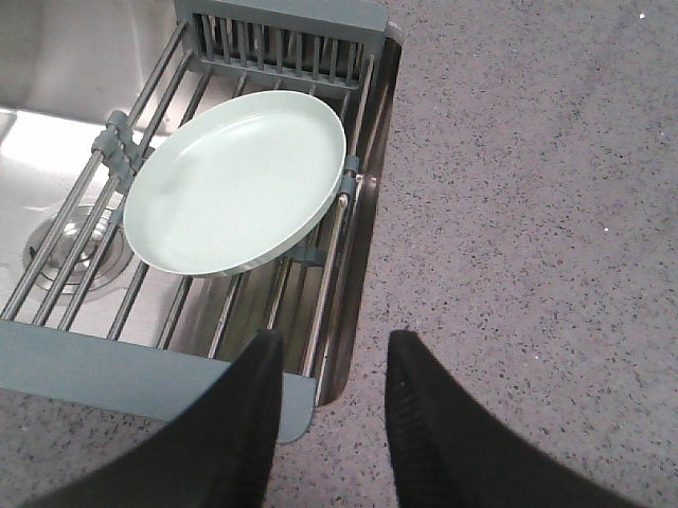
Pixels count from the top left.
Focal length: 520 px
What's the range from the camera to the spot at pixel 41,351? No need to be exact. 27 cm
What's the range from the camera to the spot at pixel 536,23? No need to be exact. 45 cm
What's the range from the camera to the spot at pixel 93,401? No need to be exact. 26 cm
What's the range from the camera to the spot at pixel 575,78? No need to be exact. 41 cm
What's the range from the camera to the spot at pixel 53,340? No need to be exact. 27 cm
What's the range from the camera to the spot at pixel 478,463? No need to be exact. 7 cm
